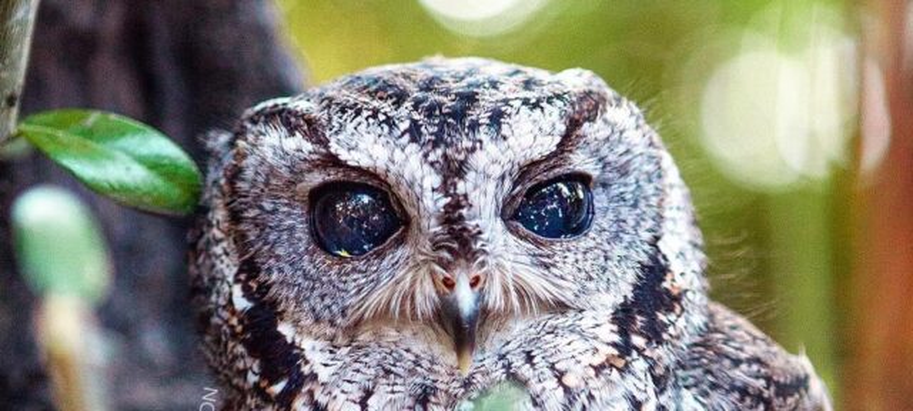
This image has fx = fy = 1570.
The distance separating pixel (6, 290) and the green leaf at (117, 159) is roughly one hundred fifty-one millimetres.
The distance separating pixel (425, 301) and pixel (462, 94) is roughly forty-three millimetres.
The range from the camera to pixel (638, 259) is three hundred thirty-four millimetres.
